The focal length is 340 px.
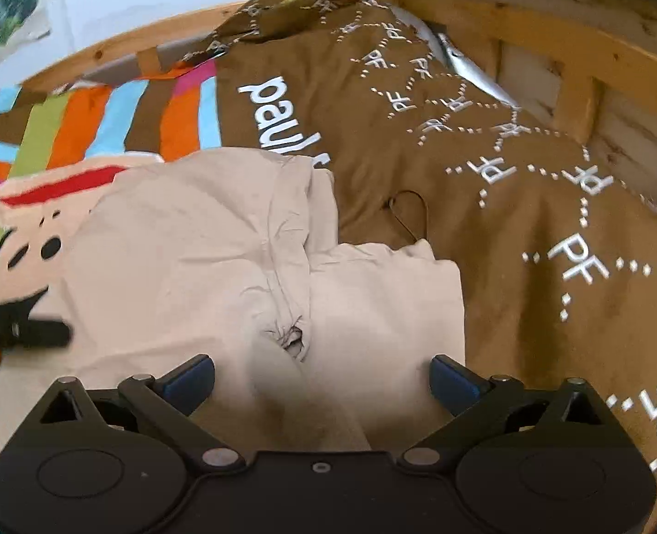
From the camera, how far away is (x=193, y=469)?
0.051 m

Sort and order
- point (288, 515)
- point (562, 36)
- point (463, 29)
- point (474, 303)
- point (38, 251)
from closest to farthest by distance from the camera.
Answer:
point (288, 515), point (474, 303), point (562, 36), point (38, 251), point (463, 29)

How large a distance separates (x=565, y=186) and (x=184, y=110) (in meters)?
0.529

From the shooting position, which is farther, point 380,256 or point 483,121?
point 483,121

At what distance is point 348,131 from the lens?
0.373 metres

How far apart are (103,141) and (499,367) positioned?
2.056 ft

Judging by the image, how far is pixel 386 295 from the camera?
0.204 m

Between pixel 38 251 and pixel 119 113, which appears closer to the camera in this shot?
pixel 38 251

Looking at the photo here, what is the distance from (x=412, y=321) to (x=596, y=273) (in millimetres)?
116

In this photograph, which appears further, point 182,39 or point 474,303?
point 182,39

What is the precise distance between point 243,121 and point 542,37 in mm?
423

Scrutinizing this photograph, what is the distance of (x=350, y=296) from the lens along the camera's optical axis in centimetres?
20.6

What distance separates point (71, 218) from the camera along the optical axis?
0.352 m

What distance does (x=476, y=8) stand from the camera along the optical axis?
37.6cm

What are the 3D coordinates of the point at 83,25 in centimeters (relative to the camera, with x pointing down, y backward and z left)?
(-56.0, -48.3, 55.6)

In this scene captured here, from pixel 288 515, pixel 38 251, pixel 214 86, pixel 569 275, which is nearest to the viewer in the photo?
pixel 288 515

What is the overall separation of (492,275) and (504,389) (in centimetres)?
13.9

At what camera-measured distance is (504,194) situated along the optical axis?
21.5 cm

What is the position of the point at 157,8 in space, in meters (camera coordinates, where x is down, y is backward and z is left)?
(-0.572, -0.527, 0.373)

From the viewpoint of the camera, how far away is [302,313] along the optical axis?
199 millimetres

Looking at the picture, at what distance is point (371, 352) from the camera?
18.4cm

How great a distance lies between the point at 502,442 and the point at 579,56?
405 millimetres

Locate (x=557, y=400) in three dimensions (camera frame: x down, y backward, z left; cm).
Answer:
(3.3, -6.9, -5.8)
